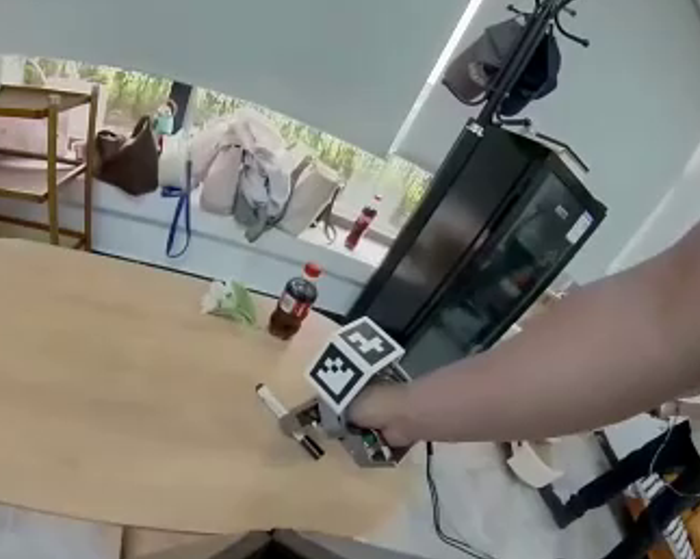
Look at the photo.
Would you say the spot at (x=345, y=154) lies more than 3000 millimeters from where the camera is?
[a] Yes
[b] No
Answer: b
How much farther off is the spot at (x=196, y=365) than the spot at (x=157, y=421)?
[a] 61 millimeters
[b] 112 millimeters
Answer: b
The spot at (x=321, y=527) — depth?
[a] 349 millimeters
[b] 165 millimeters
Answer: a
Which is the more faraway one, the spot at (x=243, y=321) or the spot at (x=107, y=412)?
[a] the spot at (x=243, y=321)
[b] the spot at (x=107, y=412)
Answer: a
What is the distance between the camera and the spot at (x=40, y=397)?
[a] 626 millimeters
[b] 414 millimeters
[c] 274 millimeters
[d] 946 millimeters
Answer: c
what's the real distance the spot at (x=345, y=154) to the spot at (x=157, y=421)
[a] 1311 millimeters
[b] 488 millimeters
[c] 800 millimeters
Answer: a
